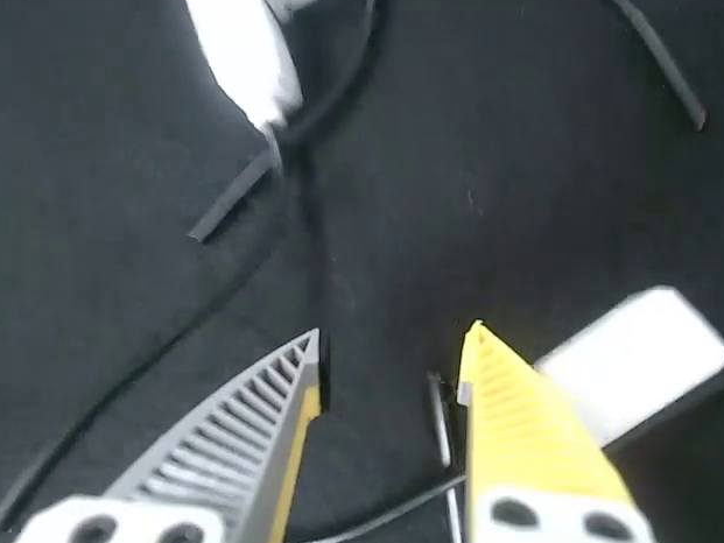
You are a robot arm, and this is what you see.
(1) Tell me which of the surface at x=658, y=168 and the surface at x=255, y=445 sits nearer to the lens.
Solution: the surface at x=255, y=445
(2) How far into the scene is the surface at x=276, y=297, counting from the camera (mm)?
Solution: 171 millimetres
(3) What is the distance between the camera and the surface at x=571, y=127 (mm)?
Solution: 160 millimetres
